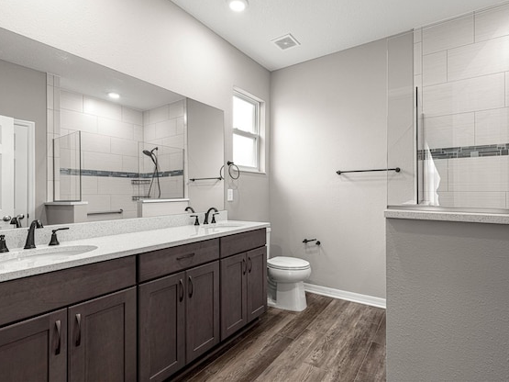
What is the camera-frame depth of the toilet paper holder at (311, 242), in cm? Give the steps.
Edge pixels: (302, 241), (320, 242)
Actual size across the view ≈ 21.7 cm
Apparent size = √((320 − 302)² + (242 − 241)²) = 18 px
Focal length ≈ 280 px
Distance from the camera = focal length × actual size ÷ apparent size = 280 × 21.7 ÷ 18 = 337.6 cm
